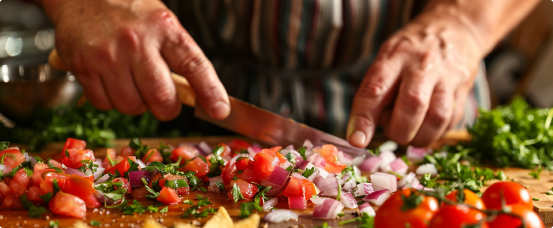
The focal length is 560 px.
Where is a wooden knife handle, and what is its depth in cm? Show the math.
Location: (176, 78)
Edge pixels: (48, 59), (195, 93)
Size in the image = sqrt((195 - 48)^2 + (93 - 59)^2) = 151 px
True size: about 12.5 cm
Distance from the camera = focal length * true size / size in the image = 560 * 12.5 / 151 = 46.4 cm
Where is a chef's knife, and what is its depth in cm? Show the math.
Location: (252, 120)
Edge pixels: (51, 56), (365, 153)
Size in the image = sqrt((365 - 51)^2 + (153 - 56)^2) = 329 px
True size: about 27.7 cm
Distance from the camera = focal length * true size / size in the image = 560 * 27.7 / 329 = 47.1 cm
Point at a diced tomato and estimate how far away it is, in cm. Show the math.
Location: (68, 205)
Edge pixels: (49, 200), (86, 210)
Size in the image = sqrt((86 - 49)^2 + (210 - 200)^2) = 38 px
True size: about 2.4 cm
Distance from the camera = focal length * true size / size in the image = 560 * 2.4 / 38 = 35.4 cm
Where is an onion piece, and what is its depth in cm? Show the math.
Location: (280, 216)
Edge pixels: (263, 217), (297, 214)
Size in the image = sqrt((297 - 263)^2 + (217 - 214)^2) = 34 px
True size: about 2.2 cm
Distance from the camera = focal length * true size / size in the image = 560 * 2.2 / 34 = 36.2 cm
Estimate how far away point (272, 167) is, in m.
0.39
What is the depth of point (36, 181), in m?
0.37
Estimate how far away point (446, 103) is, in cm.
46.9
